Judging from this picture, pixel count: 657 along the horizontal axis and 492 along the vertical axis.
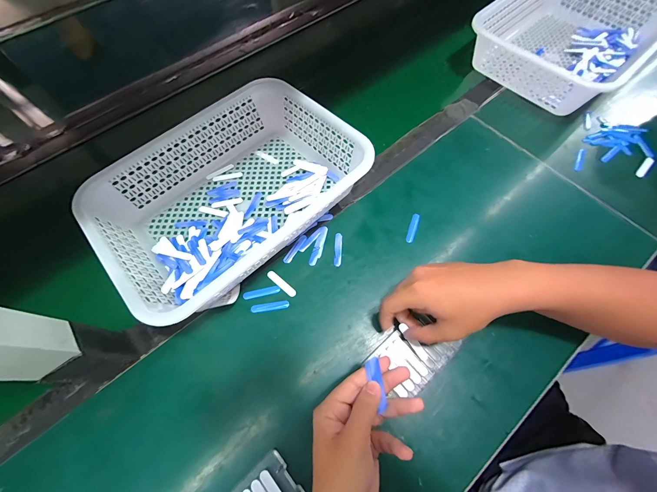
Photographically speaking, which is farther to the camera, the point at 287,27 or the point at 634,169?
the point at 287,27

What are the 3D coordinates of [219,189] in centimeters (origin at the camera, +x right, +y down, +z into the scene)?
(-18.4, -9.5, 46.5)

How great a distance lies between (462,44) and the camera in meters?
0.638

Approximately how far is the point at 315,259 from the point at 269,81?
0.302m

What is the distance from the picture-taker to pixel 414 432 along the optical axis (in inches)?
12.42

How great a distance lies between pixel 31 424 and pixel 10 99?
1.519 meters

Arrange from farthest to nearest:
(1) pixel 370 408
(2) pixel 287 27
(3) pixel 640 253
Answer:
(2) pixel 287 27
(3) pixel 640 253
(1) pixel 370 408

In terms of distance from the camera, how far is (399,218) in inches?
16.99

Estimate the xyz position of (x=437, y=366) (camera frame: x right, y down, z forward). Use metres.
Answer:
(0.133, 0.146, 0.336)

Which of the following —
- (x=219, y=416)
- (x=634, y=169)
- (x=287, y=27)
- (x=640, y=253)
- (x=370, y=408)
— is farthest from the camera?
(x=287, y=27)

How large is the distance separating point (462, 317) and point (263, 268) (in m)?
0.263

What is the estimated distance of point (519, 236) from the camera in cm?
42.1

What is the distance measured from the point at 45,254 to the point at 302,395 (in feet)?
1.333

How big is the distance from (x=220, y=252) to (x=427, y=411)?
33.9 cm

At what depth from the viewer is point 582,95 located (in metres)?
0.449

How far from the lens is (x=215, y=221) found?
437 mm

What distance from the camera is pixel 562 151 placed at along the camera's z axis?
476 mm

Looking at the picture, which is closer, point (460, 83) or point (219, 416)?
point (219, 416)

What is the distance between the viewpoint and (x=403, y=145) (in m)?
0.488

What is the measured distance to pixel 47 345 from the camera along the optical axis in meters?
0.246

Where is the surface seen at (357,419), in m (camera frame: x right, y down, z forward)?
(0.026, 0.159, 0.253)

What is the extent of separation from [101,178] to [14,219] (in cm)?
15.5

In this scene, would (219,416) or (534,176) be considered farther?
(534,176)
